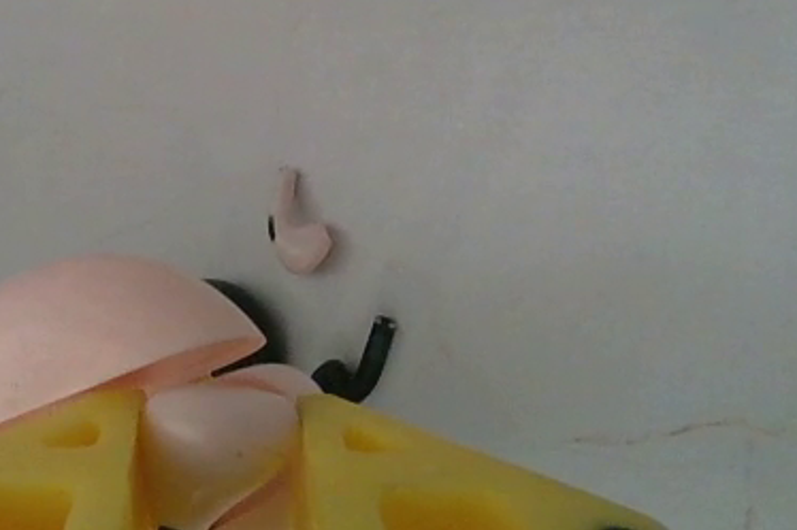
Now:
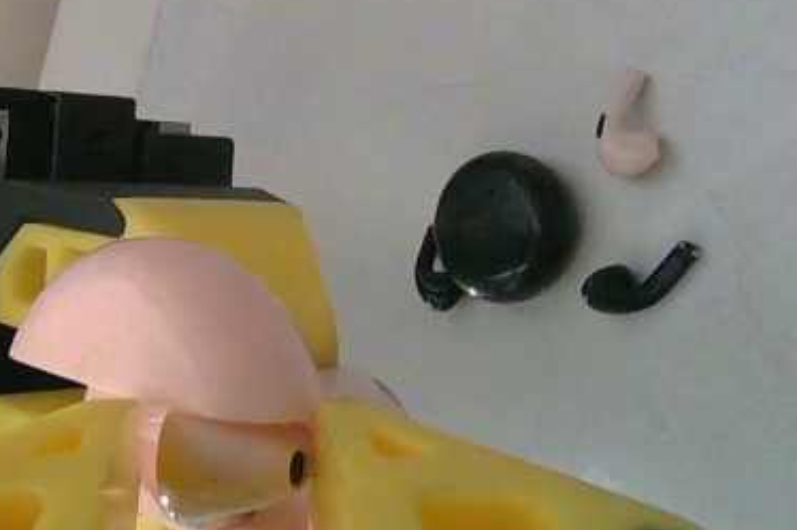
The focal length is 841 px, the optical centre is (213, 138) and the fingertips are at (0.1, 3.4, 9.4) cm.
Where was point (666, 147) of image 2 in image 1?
[334, 233]
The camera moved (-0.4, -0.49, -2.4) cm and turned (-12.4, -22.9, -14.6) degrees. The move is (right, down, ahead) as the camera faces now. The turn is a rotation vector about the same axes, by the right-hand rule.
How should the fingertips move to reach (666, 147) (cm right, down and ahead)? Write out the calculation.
Match in image 1: (334, 233)
Lens distortion: too large to triangulate
Estimated depth ≈ 23.9 cm
Right of the camera = (x − centre x) × depth ÷ focal length = (666 − 213) × 23.9 ÷ 841 = 12.9 cm
Down from the camera = (y − centre y) × depth ÷ focal length = (147 − 138) × 23.9 ÷ 841 = 0.3 cm
Offset = (right, down, depth) − fingertips = (12.9, 0.3, 23.9) − (0.1, 3.4, 9.4) = (12.8, -3.1, 14.5) cm
Between the fingers? no
